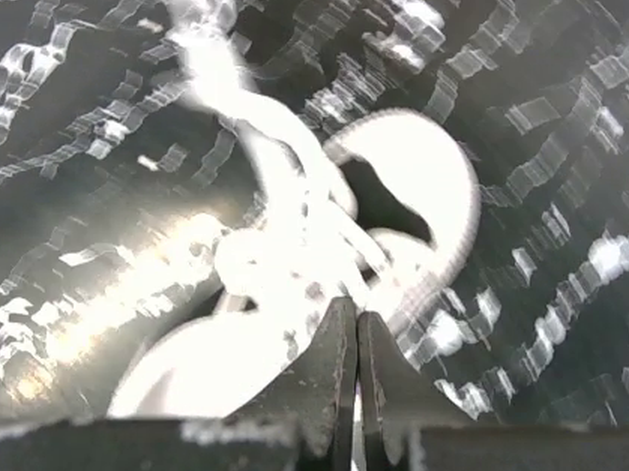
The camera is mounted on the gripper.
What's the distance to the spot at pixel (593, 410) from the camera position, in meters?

About 0.329 m.

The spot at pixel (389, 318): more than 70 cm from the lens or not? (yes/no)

No.

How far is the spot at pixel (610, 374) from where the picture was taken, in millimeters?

About 331 mm.

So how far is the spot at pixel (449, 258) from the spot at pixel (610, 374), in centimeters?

About 11.7 cm.

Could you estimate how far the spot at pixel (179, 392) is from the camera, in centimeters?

About 31.4 cm.

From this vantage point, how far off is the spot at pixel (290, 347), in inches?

About 11.6 in.

